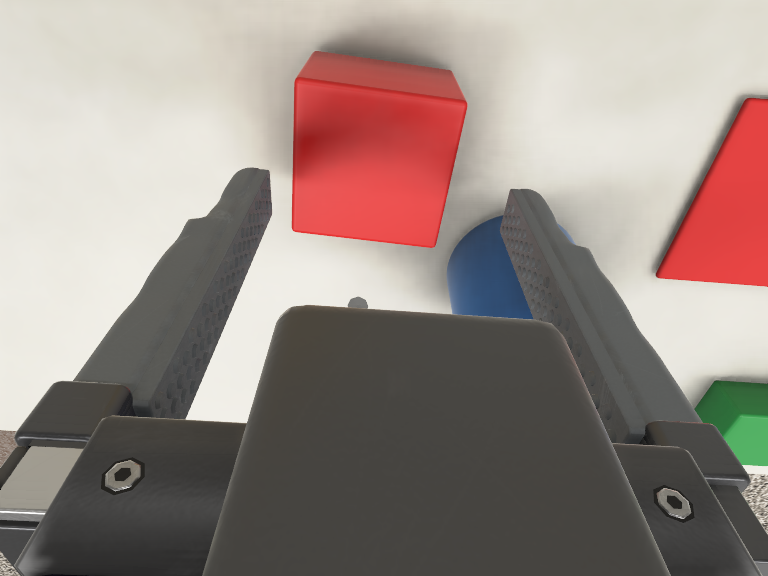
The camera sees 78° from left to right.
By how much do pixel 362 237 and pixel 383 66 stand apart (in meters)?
0.068

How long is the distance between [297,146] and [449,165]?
5.6cm

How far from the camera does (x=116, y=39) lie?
7.77 inches

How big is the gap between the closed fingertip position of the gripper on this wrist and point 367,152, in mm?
22

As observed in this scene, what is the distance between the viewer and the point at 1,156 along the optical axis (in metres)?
0.228

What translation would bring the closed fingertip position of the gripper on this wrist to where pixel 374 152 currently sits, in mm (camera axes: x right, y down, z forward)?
(-5, -19, 8)

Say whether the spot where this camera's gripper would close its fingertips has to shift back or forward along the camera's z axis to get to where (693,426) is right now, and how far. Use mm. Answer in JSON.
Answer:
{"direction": "back", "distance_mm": 85}

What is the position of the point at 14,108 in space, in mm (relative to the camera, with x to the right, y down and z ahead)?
(-166, -81, 214)

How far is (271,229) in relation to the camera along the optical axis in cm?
25.0

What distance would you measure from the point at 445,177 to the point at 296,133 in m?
0.057

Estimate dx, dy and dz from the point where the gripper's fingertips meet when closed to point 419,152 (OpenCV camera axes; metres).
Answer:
(0.011, -0.019, 0.008)

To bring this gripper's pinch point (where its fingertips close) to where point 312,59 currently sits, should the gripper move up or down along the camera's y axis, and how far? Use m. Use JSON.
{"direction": "up", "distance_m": 0.058}

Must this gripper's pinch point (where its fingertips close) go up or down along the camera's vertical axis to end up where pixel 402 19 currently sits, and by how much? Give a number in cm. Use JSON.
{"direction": "up", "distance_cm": 7.8}

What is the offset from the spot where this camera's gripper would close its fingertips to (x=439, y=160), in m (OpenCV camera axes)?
(0.019, -0.017, 0.009)

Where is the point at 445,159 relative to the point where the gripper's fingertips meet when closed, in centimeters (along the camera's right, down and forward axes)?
(2.1, -1.7, 0.9)

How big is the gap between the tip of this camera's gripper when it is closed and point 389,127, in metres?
0.027

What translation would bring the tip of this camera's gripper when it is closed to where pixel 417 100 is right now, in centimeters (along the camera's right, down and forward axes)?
(1.0, -3.4, -0.3)

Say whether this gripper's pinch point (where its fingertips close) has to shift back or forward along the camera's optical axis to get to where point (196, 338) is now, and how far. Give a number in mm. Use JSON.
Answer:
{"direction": "back", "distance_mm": 67}

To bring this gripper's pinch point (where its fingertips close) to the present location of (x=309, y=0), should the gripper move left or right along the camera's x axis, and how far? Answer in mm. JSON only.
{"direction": "left", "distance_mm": 31}

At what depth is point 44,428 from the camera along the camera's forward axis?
0.069 metres
